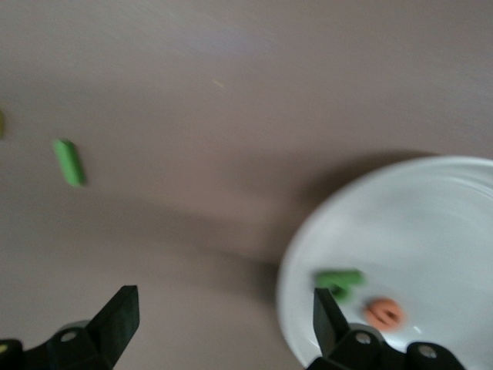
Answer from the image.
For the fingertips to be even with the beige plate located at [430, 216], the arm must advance 39 mm.
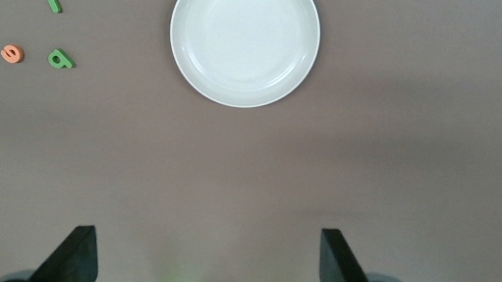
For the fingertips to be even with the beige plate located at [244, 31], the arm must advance 371 mm.
